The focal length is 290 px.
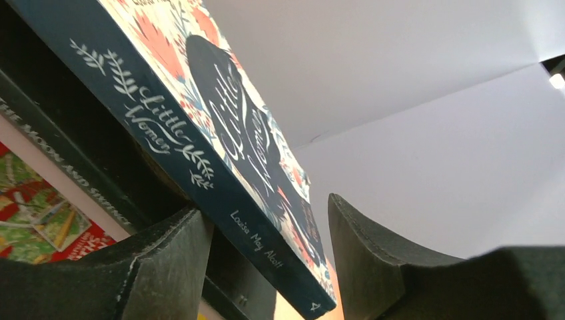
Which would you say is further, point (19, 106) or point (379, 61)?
point (379, 61)

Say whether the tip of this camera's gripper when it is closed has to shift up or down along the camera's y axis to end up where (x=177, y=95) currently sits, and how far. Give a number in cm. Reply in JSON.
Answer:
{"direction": "up", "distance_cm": 4.3}

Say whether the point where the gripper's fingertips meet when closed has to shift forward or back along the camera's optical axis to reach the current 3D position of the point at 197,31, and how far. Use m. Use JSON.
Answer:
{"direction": "forward", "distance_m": 0.019}

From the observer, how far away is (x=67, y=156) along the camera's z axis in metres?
0.111

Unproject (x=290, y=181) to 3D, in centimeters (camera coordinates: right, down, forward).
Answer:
(0.3, 1.3, 20.9)

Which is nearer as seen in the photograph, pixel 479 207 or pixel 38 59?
pixel 38 59

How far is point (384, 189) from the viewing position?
69.0 cm

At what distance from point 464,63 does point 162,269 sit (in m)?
0.705

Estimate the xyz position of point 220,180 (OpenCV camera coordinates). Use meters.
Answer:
(-0.026, 0.007, 0.117)

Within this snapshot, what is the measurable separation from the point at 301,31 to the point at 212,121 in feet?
1.283

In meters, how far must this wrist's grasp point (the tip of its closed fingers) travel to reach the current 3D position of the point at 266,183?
0.009

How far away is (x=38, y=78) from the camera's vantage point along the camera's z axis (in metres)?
0.104

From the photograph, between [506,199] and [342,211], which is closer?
[342,211]

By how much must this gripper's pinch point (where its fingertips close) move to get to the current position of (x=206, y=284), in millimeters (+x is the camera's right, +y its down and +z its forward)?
(-36, 47, 8)

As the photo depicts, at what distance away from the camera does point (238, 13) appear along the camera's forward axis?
1.346 ft

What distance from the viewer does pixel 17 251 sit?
252mm

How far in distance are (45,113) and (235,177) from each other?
0.237ft

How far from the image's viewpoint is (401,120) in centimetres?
71.9

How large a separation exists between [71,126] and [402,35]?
528 millimetres

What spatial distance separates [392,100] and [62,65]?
0.667m

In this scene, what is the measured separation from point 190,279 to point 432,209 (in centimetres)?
64.5

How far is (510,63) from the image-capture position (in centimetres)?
62.8

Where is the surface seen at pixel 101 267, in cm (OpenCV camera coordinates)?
(-3.6, 2.0, 5.5)

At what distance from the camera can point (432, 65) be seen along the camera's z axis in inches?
23.02

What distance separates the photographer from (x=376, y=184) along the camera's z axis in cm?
69.9

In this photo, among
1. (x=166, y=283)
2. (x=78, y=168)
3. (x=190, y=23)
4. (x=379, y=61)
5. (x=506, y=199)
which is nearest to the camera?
(x=166, y=283)

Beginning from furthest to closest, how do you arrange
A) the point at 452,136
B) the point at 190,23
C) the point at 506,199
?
the point at 452,136, the point at 506,199, the point at 190,23
